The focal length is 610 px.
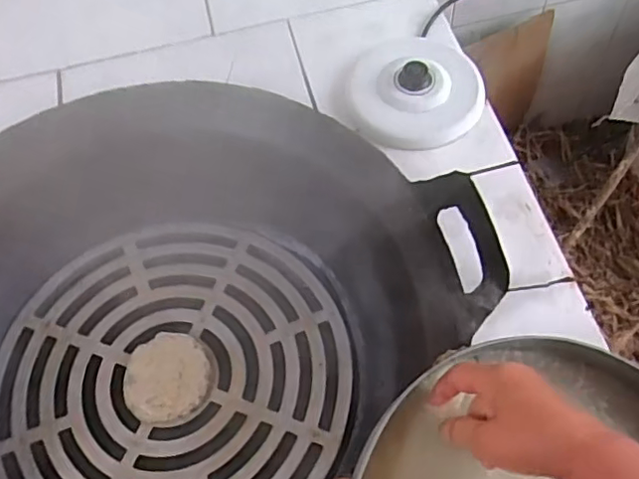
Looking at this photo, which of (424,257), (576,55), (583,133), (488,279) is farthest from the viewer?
(583,133)

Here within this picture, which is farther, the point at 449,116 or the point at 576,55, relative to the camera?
the point at 576,55

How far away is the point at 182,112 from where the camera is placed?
0.724 metres

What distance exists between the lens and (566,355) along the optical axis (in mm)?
520

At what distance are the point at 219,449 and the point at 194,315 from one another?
0.512 feet

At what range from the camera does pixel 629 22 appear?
1265mm

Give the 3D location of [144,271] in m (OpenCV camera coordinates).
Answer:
(-0.212, 0.039, 0.749)

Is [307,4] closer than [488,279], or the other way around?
[488,279]

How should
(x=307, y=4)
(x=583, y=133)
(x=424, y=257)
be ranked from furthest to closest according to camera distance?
1. (x=583, y=133)
2. (x=307, y=4)
3. (x=424, y=257)

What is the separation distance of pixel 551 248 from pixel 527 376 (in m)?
0.226

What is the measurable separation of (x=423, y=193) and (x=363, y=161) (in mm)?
84

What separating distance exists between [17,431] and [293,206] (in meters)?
0.387

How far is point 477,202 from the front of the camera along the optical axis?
552mm

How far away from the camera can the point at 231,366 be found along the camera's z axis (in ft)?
2.244

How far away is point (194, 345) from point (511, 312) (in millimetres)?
343

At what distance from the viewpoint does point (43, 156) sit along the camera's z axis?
70.7 cm

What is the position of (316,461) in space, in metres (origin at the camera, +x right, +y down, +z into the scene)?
(-0.003, 0.228, 0.625)

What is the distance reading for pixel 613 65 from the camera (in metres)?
1.356

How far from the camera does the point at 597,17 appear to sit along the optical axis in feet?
4.114

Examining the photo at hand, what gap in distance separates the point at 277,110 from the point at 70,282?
0.322 metres

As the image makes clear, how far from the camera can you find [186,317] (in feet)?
2.347

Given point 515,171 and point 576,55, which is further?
point 576,55

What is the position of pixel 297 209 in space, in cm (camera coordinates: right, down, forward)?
(-2.6, -3.7, 73.8)
